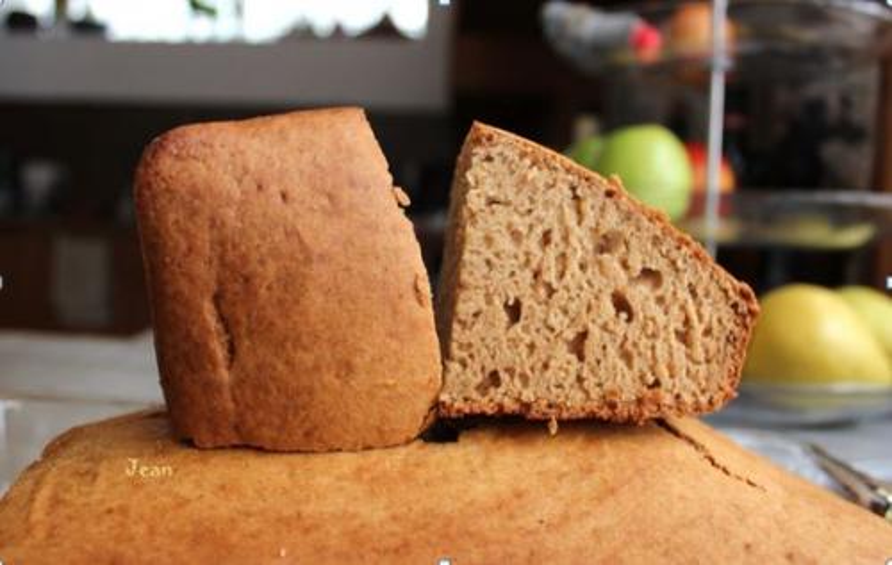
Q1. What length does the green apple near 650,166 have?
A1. around 2.9 inches

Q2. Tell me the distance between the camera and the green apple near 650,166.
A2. around 41.4 inches

